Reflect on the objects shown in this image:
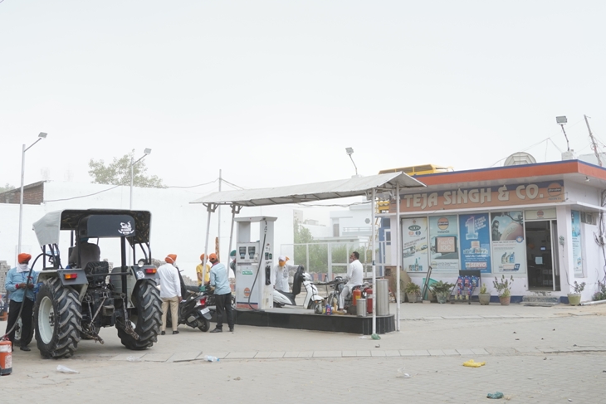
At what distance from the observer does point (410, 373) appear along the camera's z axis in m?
8.95

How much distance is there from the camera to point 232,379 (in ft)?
28.8

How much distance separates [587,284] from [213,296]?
12.1m

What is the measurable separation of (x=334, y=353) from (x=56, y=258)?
5.27 m

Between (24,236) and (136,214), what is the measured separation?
23.7 m

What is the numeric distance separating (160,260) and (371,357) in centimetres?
2831

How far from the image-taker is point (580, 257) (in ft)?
65.5

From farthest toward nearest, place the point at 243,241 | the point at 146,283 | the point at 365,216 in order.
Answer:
1. the point at 365,216
2. the point at 243,241
3. the point at 146,283

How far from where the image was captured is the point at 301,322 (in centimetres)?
1487

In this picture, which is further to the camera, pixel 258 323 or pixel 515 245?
pixel 515 245

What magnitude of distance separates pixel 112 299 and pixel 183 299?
11.5 feet

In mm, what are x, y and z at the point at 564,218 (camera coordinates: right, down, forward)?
(7857, 497, 19248)

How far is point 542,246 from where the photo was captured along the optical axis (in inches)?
811

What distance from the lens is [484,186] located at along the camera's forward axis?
68.0 ft

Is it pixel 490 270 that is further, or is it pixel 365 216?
pixel 365 216

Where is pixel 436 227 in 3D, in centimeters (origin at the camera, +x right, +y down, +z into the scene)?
(455, 88, 2202)

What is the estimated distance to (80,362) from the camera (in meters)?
10.6

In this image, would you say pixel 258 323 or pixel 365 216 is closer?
pixel 258 323

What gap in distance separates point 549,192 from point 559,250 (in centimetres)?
178

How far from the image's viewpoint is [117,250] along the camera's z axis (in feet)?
115

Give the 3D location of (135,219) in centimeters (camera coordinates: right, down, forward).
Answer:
(-313, 32, 1221)

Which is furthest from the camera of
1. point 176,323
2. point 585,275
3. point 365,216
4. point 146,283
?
point 365,216

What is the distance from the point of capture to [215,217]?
133ft
